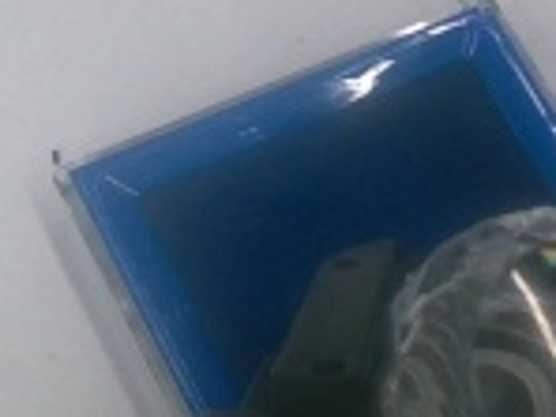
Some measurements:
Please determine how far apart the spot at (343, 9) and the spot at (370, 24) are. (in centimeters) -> 0.6 centimetres
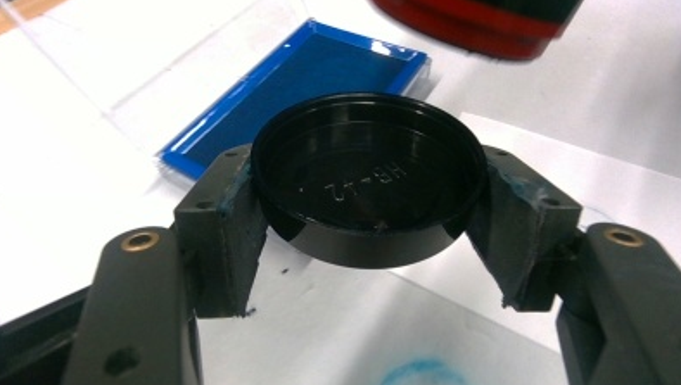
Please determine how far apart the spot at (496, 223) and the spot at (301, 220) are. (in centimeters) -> 4.0 centimetres
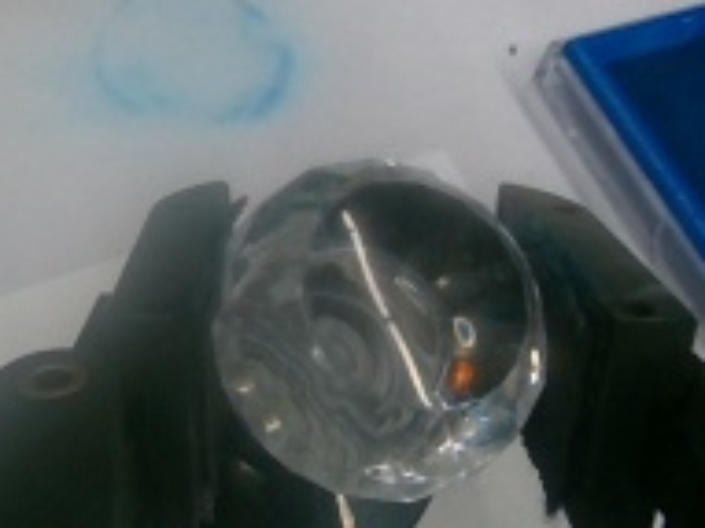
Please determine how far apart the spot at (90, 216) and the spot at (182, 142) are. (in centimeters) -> 2.8 centimetres
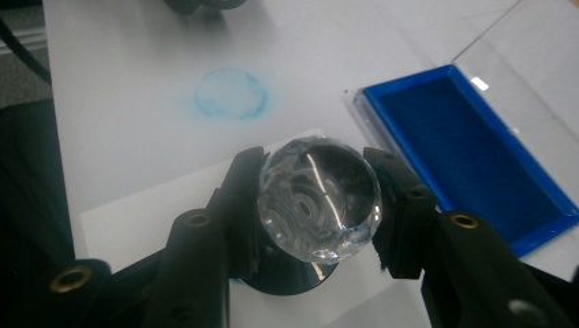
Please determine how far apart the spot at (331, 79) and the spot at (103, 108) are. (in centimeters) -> 15.5 centimetres
